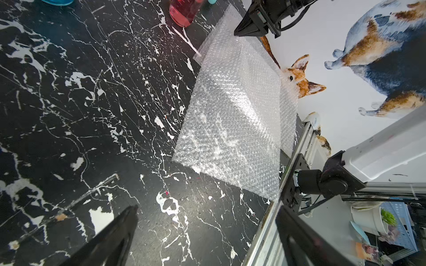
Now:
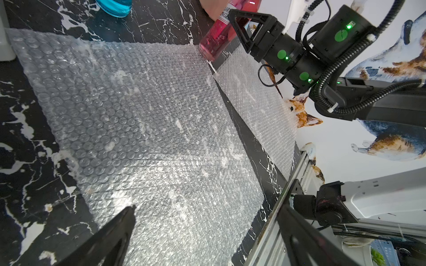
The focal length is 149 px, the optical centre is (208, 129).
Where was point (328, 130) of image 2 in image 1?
[332, 96]
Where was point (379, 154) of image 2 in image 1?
[390, 114]
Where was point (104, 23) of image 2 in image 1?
[44, 16]
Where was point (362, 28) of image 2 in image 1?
moved
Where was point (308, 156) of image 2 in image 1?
[312, 127]
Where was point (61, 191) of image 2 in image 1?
[26, 224]
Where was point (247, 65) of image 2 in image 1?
[235, 38]
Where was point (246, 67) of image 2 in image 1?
[234, 40]
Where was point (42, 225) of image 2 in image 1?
[11, 264]
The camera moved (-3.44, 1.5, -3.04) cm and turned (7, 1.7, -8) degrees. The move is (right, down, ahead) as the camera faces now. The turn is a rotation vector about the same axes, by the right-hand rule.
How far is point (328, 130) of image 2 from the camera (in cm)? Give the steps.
Match in image 1: (332, 96)
Lens distortion: small
With the camera's turn undone = (332, 96) rotated by (-7, -1.7, 8) degrees = (325, 132)
Shift in x = 325 - 328 = -3 px, too small to triangulate
Depth ~ 61.4 cm
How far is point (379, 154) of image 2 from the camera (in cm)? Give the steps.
Match in image 1: (390, 114)
Lens distortion: small
With the camera's turn undone = (390, 114) rotated by (-7, -1.7, 8) degrees = (379, 157)
Shift in y = 157 - 154 = 3 px, too small to triangulate
Depth ~ 53.1 cm
